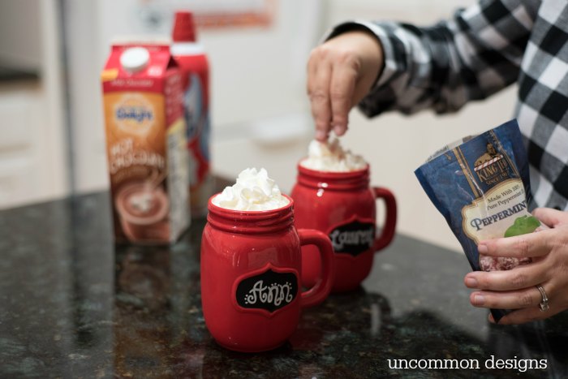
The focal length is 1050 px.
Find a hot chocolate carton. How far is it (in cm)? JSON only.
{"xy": [145, 143], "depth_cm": 121.4}
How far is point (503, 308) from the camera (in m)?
0.963
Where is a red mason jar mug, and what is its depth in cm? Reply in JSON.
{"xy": [258, 276], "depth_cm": 93.2}
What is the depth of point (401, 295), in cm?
109.8
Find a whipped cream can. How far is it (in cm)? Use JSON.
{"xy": [195, 109], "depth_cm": 130.8}
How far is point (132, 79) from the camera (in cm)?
119.7
